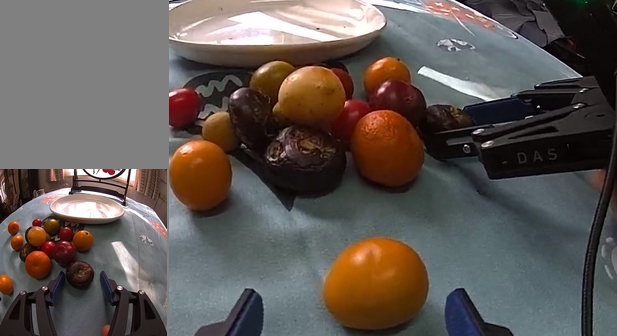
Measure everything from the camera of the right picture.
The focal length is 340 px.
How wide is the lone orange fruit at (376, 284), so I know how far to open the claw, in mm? about 41 millimetres
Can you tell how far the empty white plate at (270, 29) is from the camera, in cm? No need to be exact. about 34 centimetres
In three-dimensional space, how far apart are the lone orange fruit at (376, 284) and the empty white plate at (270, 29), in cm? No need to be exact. about 34 centimetres
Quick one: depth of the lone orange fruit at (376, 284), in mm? about 121 millimetres
